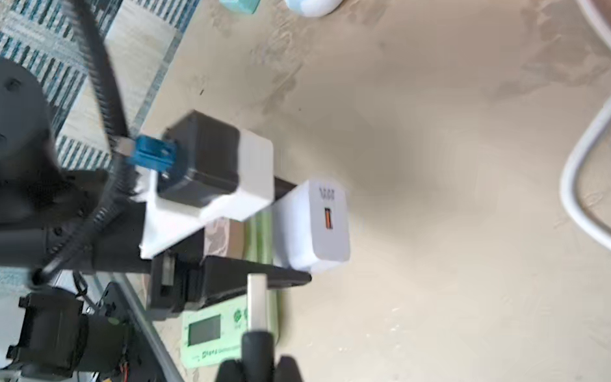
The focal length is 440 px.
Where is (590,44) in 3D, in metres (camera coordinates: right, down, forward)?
(0.193, -0.095, 0.312)

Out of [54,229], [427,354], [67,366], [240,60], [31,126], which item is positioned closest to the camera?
[31,126]

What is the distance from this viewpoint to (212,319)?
17.87 inches

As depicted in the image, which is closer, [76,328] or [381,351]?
[381,351]

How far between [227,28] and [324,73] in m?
0.247

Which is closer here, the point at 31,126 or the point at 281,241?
the point at 31,126

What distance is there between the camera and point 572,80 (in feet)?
1.027

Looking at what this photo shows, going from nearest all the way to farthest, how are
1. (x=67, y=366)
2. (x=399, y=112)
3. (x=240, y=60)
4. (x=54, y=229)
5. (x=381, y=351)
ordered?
(x=54, y=229) → (x=381, y=351) → (x=399, y=112) → (x=67, y=366) → (x=240, y=60)

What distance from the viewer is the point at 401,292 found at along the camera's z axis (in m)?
0.354

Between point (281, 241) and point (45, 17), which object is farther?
point (45, 17)

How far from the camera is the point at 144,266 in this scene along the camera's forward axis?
26.0 centimetres

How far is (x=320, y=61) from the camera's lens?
0.484 meters

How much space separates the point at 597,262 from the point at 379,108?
20.1cm

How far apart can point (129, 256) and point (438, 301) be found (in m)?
0.215

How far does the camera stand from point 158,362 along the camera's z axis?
0.531m

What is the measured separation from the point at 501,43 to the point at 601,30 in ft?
0.222

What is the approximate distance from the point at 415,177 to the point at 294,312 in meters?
0.158

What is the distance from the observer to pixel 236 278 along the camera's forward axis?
25.9 cm

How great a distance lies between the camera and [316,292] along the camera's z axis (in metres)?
0.407

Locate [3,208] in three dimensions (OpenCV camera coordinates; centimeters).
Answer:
(-14.7, 0.8, 20.1)

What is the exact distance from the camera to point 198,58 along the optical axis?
0.677m

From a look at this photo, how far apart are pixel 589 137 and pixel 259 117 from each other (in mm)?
337

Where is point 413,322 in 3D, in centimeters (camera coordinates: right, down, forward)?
(7.6, 8.8, 34.3)
